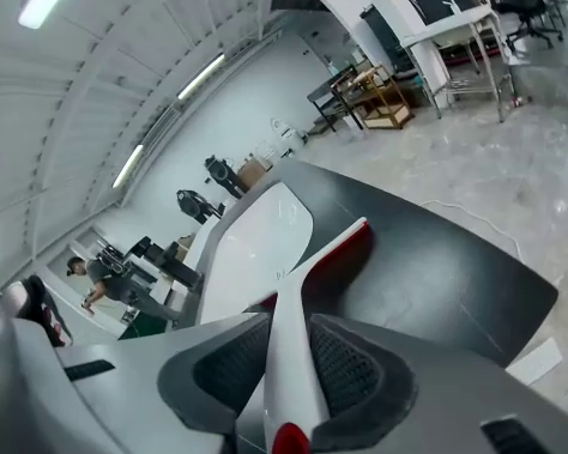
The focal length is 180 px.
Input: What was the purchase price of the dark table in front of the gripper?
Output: The photo cannot show its price.
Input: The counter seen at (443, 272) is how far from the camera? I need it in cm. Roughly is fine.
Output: 10 centimeters
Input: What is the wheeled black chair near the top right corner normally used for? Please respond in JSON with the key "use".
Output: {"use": "sitting"}
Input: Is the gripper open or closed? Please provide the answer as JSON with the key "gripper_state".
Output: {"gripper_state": "closed"}
